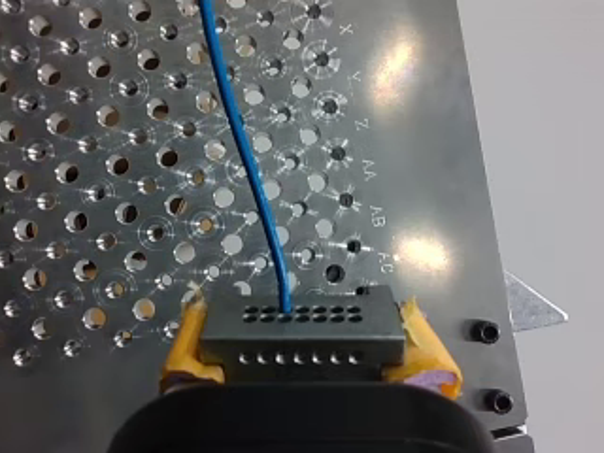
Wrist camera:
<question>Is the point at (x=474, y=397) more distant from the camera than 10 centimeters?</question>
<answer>yes</answer>
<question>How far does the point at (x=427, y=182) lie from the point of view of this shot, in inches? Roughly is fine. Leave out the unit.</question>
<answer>10</answer>
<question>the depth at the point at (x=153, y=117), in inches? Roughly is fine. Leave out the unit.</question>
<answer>9</answer>
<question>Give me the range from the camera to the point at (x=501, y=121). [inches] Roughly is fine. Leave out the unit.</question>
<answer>11</answer>
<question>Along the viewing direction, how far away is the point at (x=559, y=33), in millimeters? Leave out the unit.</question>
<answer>272</answer>
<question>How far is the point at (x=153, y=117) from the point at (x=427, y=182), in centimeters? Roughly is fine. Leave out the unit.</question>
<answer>12</answer>
